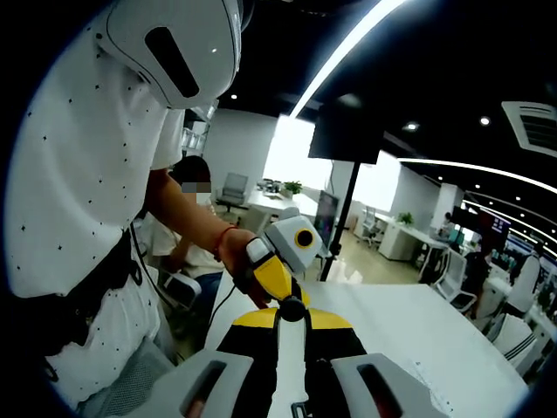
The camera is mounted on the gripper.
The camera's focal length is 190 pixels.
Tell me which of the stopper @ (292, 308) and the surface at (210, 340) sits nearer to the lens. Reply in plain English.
Depth-wise, of the stopper @ (292, 308) and the surface at (210, 340), the nearer is the stopper @ (292, 308).
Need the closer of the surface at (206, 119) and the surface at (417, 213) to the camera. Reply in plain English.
Out of the surface at (206, 119) and the surface at (417, 213), closest to the camera is the surface at (206, 119).
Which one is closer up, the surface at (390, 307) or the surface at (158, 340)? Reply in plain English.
In this photo, of the surface at (390, 307) and the surface at (158, 340), the one closer to the camera is the surface at (158, 340).
